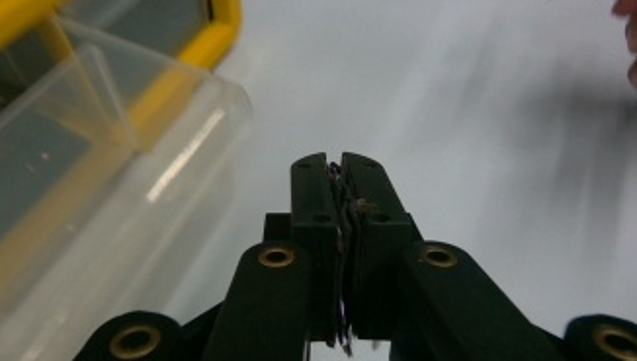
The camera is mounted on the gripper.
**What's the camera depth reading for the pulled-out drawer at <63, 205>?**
0.209 m

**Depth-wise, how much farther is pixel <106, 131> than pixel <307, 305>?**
0.148 m

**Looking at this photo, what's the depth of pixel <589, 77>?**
0.330 m

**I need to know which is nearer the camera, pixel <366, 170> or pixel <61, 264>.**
Pixel <366, 170>

